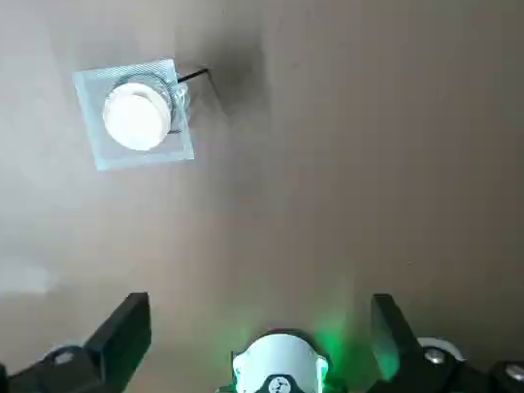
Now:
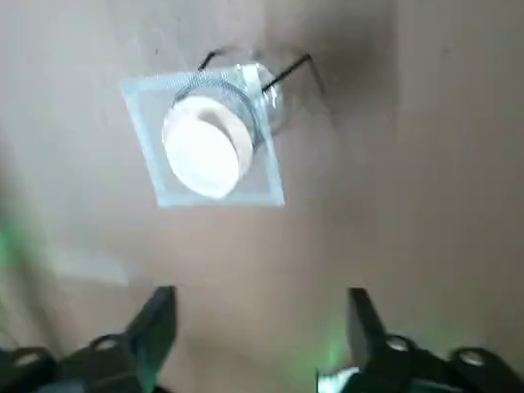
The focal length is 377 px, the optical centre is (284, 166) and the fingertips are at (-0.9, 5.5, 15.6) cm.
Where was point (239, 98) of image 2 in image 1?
[161, 82]
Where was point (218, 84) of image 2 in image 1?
[147, 74]
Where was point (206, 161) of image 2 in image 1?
[138, 124]
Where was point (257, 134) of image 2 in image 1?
[174, 106]
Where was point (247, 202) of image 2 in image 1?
[167, 159]
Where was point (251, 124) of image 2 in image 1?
[170, 100]
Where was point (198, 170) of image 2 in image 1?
[132, 133]
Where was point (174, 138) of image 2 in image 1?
[113, 112]
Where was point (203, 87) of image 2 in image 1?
[136, 77]
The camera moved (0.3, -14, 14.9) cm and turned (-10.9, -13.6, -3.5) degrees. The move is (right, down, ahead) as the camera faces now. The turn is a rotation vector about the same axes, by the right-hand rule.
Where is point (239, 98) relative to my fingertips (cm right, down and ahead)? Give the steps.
Match in image 1: (161, 82)
Lens distortion: small
Without the rotation = (161, 82) rotated by (10.9, 13.6, 3.5) degrees = (258, 3)
Shift in y = 3 - 98 = -95 px
Pixels from centre = 3 - 166 = -163 px
Depth = (focal length * move down - pixels from centre * move ahead) / shift = (377 * (-14) - (-163) * 14.9) / (-95) = (-5278 - (-2428.7)) / (-95) = -2849.3 / (-95) = 30.0 cm
Right of the camera = (x - centre x) * depth / focal length = (239 - 284) * 30.0 / 377 = -3.6 cm
Down from the camera = (y - centre y) * depth / focal length = (98 - 166) * 30.0 / 377 = -5.4 cm
Offset = (right, down, depth) - fingertips = (-3.6, -5.4, 30.0) - (-0.9, 5.5, 15.6) = (-2.7, -10.9, 14.4) cm
Is that point where the fingertips would close? no
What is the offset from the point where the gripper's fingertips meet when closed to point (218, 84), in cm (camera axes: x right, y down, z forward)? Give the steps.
Match in image 1: (147, 74)
Lens distortion: small
Without the rotation = (147, 74) rotated by (10.9, 13.6, 3.5) degrees = (244, -5)
Shift in y = -5 - 84 = -89 px
Pixels from centre = -5 - 166 = -171 px
Depth = (focal length * move down - pixels from centre * move ahead) / shift = (377 * (-14) - (-171) * 14.9) / (-89) = (-5278 - (-2547.9)) / (-89) = -2730.1 / (-89) = 30.7 cm
Right of the camera = (x - centre x) * depth / focal length = (218 - 284) * 30.7 / 377 = -5.4 cm
Down from the camera = (y - centre y) * depth / focal length = (84 - 166) * 30.7 / 377 = -6.7 cm
Offset = (right, down, depth) - fingertips = (-5.4, -6.7, 30.7) - (-0.9, 5.5, 15.6) = (-4.5, -12.2, 15.1) cm
Is that point where the fingertips would close? no
